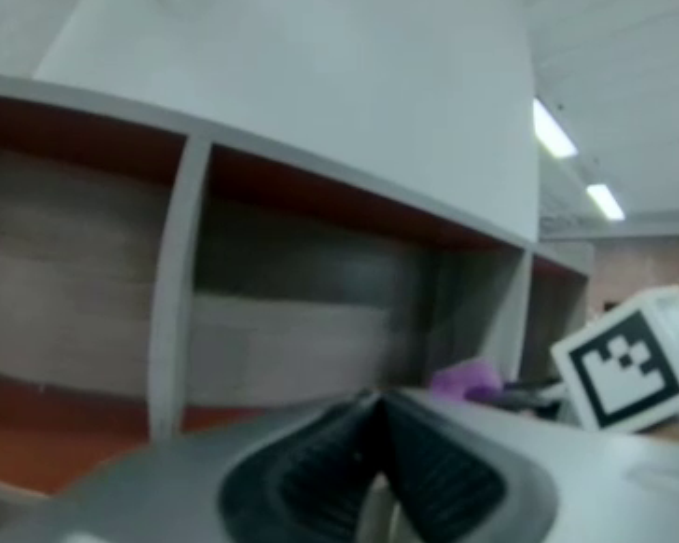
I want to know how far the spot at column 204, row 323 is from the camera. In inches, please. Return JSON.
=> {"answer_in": 10.3}
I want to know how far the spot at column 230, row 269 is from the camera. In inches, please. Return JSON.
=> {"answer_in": 10.7}
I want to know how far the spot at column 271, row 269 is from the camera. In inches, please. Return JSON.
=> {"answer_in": 11.3}
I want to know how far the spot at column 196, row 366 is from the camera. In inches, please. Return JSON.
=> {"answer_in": 10.2}
